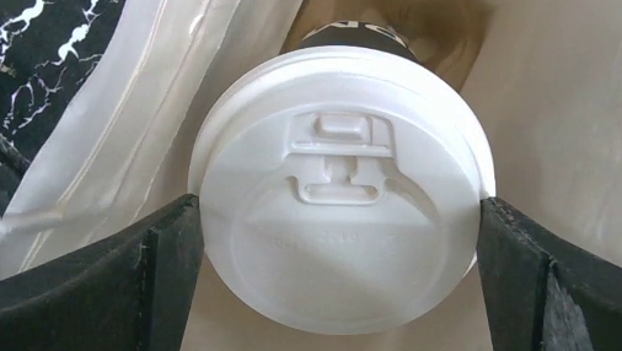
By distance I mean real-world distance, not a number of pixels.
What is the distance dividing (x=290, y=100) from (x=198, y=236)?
0.047m

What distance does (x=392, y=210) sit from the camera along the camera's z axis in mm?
142

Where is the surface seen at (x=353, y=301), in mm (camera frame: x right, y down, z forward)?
(13, 36, 156)

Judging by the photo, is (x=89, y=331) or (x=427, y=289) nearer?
(x=89, y=331)

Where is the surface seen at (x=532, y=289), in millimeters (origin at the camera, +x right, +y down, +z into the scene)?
(42, 22, 99)

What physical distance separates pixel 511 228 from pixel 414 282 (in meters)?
0.044

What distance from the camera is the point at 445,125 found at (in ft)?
0.429

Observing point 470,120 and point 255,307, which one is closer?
point 470,120

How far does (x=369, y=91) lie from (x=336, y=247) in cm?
4.6

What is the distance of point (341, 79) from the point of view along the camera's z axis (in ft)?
0.422

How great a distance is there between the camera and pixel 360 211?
0.144 m

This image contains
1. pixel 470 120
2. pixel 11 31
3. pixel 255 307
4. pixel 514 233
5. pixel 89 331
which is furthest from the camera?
pixel 11 31

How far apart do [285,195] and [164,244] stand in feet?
0.113

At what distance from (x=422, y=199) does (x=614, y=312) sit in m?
0.073

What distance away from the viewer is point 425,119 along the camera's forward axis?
0.422 ft

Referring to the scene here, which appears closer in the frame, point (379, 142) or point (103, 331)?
point (103, 331)

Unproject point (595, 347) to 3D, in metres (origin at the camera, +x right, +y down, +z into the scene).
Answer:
(0.041, 0.025, 0.073)

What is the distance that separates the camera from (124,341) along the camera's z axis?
0.104m

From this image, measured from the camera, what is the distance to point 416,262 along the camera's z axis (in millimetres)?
148

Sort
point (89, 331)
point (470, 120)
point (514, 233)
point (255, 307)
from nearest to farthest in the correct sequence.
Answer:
point (89, 331) → point (514, 233) → point (470, 120) → point (255, 307)

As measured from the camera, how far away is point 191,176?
14.5 centimetres

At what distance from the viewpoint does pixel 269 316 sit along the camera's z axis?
160 millimetres

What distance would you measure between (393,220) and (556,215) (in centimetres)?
6.1
